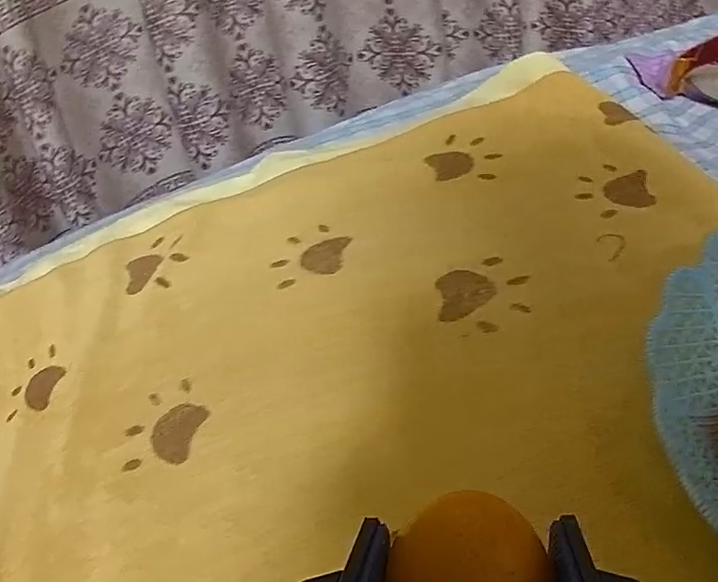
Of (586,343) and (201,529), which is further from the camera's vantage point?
(586,343)

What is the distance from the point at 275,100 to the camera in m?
0.820

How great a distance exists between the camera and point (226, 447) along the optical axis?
28.9 centimetres

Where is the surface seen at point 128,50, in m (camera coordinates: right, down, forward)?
(-0.362, -0.376, 0.730)

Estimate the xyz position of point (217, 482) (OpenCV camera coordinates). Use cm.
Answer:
(-7.8, 9.7, 27.2)

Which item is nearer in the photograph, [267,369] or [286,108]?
[267,369]

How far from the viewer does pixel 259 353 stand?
340 millimetres

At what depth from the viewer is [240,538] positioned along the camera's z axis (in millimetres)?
244

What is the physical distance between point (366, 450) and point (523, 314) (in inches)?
4.64

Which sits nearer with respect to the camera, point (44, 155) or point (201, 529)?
point (201, 529)

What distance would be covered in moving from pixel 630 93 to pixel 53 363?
58.0 cm

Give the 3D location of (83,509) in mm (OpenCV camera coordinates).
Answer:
(-169, 117, 277)

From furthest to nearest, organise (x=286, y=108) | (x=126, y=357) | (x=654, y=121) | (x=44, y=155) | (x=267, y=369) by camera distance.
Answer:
(x=286, y=108), (x=44, y=155), (x=654, y=121), (x=126, y=357), (x=267, y=369)

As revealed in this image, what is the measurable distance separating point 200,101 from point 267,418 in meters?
0.575

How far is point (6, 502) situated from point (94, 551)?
100 mm

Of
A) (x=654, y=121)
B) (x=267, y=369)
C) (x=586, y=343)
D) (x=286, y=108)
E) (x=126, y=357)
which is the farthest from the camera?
(x=286, y=108)

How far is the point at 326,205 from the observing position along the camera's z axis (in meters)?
0.444

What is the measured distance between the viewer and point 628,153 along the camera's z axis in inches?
15.59

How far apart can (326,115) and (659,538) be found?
74.3cm

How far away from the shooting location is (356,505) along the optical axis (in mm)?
243

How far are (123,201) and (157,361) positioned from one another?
55.9 centimetres

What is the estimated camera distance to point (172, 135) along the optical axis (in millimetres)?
826

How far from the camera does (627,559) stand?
0.605 ft
